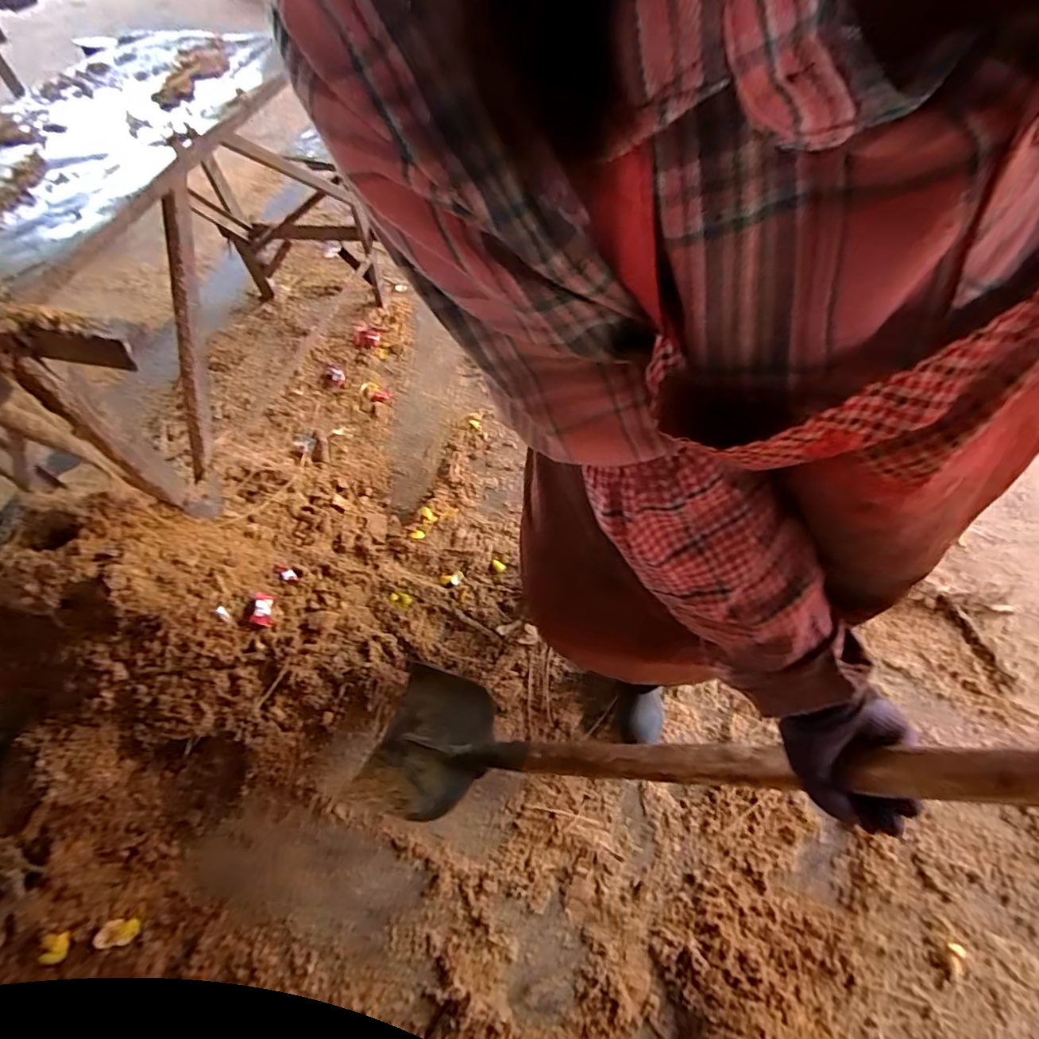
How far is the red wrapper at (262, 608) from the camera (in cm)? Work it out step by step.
Endpoints: (265, 594), (258, 626)
Real span ≈ 7.0 cm
Span in pixels = √((265 - 258)² + (626 - 594)²) = 33 px
Focal length ≈ 520 px
Distance = focal length × real span / span in pixels = 520 × 7.0 / 33 = 110.3 cm
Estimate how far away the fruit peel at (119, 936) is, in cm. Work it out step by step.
Endpoints: (92, 939), (141, 927)
Real span ≈ 8.8 cm
Span in pixels = √((141 - 92)² + (939 - 927)²) = 50 px
Distance = focal length × real span / span in pixels = 520 × 8.8 / 50 = 91.5 cm
